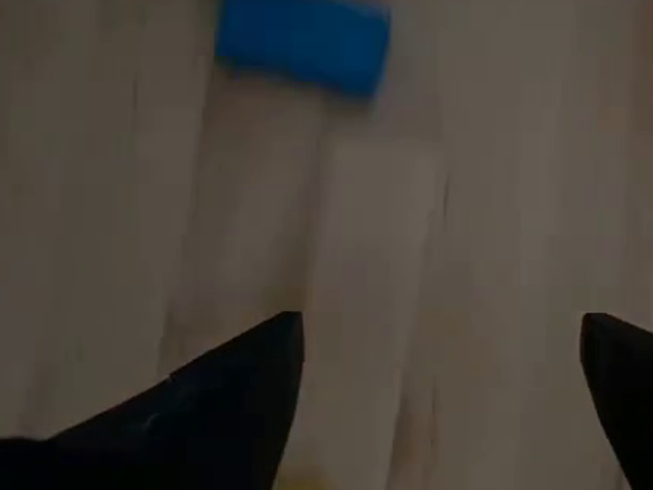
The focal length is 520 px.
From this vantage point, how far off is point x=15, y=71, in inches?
8.3in
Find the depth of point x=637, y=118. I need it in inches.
7.6in
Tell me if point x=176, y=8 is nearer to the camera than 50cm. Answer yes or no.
yes
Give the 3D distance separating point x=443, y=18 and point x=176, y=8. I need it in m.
0.103m
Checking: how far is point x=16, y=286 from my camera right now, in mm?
208mm
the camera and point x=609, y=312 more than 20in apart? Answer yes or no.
no
